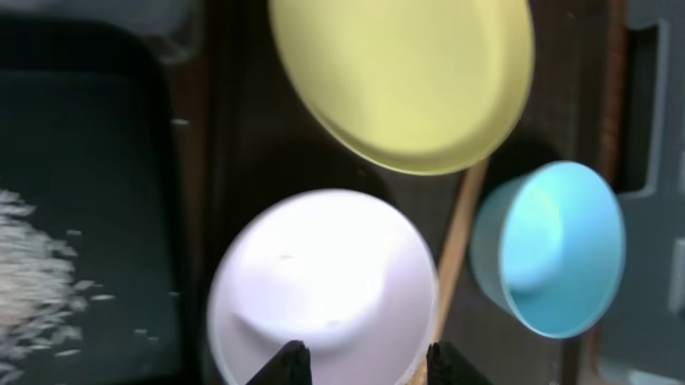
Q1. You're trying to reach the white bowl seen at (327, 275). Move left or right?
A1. I'd say left.

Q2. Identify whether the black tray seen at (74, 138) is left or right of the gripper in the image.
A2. The black tray seen at (74, 138)? left.

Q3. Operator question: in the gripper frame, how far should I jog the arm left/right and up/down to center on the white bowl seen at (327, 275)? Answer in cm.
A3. It's 2 cm left and 7 cm down in the gripper's frame.

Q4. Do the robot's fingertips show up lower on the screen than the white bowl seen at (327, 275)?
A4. Yep.

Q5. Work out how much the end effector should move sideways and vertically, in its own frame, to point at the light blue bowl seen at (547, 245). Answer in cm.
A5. It's 14 cm right and 8 cm down.

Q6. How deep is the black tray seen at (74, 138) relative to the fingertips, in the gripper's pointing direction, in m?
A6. About 0.12 m.

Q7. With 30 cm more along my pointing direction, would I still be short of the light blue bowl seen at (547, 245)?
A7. Nope

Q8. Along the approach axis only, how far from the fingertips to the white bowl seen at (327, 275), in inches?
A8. It's 5 in.

